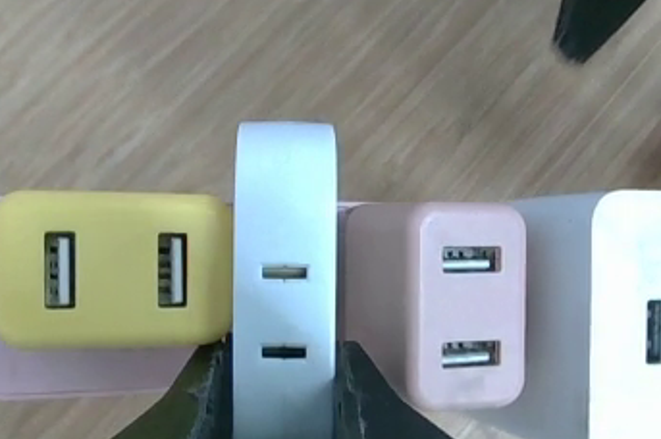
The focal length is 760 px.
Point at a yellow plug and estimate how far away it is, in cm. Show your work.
Location: (91, 268)
Opposite edges: (110, 193), (110, 347)
Apparent span = 347 − 193 = 154 px
True span ≈ 2.7 cm
Distance from the camera = focal length × true span ÷ apparent span = 760 × 2.7 ÷ 154 = 13.3 cm
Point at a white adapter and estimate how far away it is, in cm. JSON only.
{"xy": [627, 262], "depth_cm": 13.6}
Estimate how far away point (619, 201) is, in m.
0.136
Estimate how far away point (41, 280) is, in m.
0.128
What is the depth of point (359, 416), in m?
0.103
